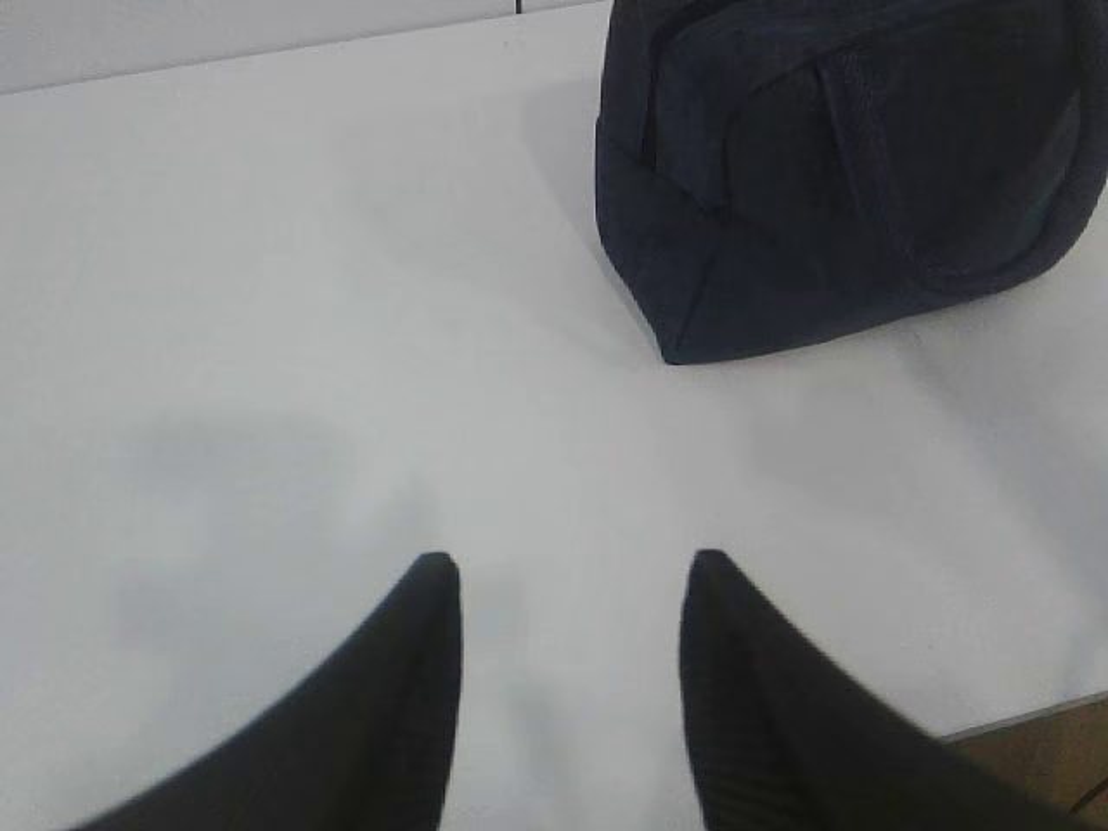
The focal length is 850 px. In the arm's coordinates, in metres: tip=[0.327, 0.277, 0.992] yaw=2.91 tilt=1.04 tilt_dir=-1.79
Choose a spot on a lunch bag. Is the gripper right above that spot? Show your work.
Lunch bag: at (831, 163)
Going straight down, the gripper lands: below the image
Error right in the image: about 0.100 m
Error up in the image: about 0.221 m
Image right, in the arm's axes = (cos(yaw), sin(yaw)) = (cos(2.91), sin(2.91)) = (-0.973, 0.230)
Image up, in the arm's axes = (-sin(yaw), cos(yaw)) = (-0.230, -0.973)
Move = error right * image right + error up * image up = 0.100 * (-0.973, 0.230) + 0.221 * (-0.230, -0.973) = (-0.148, -0.192) m
Target = tip + move = (0.327, 0.277) + (-0.148, -0.192) = (0.179, 0.085) m
Distance to move = sqrt((-0.148)^2 + (-0.192)^2) = 0.242 m
Lined up (within 0.02 m)? 0.242 >= 0.02, so no
